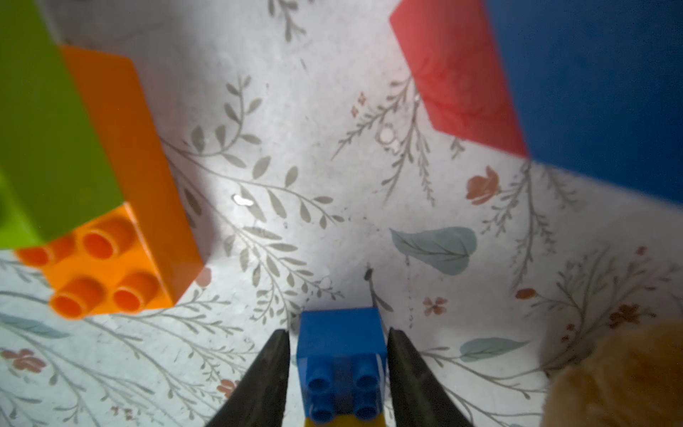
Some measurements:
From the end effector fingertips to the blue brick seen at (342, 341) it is 14 mm.
